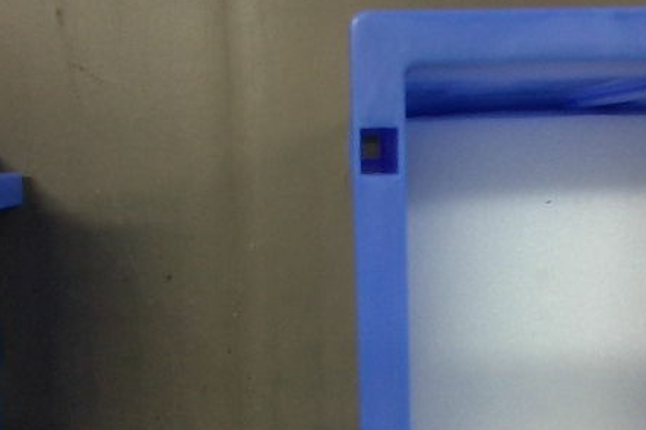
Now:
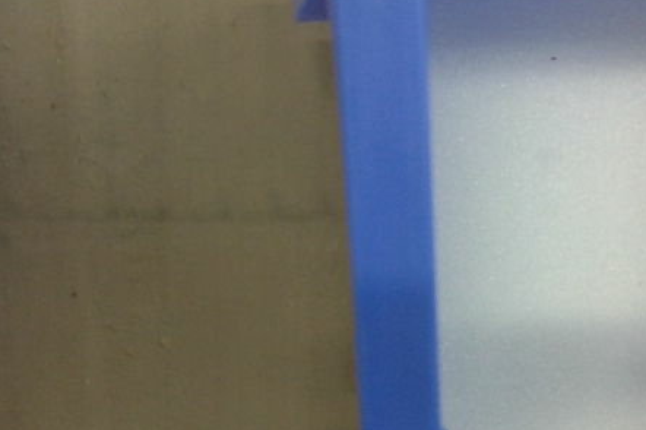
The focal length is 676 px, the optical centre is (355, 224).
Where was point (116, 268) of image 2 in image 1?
out of view
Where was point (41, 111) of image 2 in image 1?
[219, 355]
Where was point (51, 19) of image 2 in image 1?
[230, 280]
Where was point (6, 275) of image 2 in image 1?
out of view
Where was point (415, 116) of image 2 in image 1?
moved
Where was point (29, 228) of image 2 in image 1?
out of view
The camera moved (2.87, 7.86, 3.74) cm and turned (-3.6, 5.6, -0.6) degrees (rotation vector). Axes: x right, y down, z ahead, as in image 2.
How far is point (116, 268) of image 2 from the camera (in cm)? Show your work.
Same point in image 1: out of view, so can't triangulate
Depth ≈ 26.2 cm
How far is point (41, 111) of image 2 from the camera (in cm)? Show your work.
Same point in image 1: (219, 355)
Lens distortion: small
Without the rotation = (219, 355) rotated by (3.6, -5.6, 0.6) degrees = (149, 312)
Disparity in y = 312 - 111 = 201 px
Pixels from centre = 312 - 224 = 88 px
Depth = (focal length * move down - pixels from centre * move ahead) / disparity = (676 * 7.86 - 88 * 3.74) / 201 = (5313.36 - 329.12) / 201 = 4984.24 / 201 = 24.8 cm
